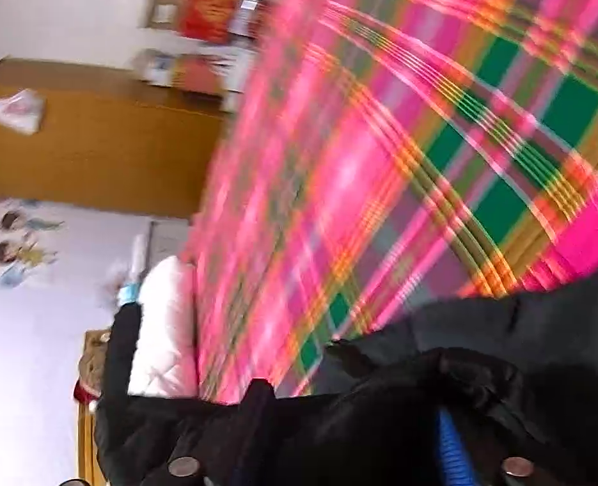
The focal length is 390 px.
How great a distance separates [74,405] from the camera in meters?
1.486

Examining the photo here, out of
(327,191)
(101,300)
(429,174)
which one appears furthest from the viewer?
(101,300)

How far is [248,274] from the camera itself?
2.246 feet

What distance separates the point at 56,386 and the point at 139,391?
919 mm

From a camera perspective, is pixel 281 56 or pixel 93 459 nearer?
pixel 281 56

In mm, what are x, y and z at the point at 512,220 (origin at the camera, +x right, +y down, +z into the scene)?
(120, -15, 200)

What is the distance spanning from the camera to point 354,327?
0.345m

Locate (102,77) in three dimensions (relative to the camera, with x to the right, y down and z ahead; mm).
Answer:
(-1272, -1080, 2142)

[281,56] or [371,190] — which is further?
[281,56]

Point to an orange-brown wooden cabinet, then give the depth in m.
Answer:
(95, 151), 2.163 m

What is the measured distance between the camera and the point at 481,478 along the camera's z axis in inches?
2.46

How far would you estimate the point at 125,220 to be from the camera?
2.468 metres

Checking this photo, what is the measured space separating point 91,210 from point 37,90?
920 millimetres

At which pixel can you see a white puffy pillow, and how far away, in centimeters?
[164,329], 110.7 centimeters

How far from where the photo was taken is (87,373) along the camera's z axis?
1409mm

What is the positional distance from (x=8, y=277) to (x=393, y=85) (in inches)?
91.21

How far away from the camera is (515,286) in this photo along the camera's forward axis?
0.193 metres

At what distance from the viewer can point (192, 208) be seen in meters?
2.611

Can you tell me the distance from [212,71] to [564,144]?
2425mm
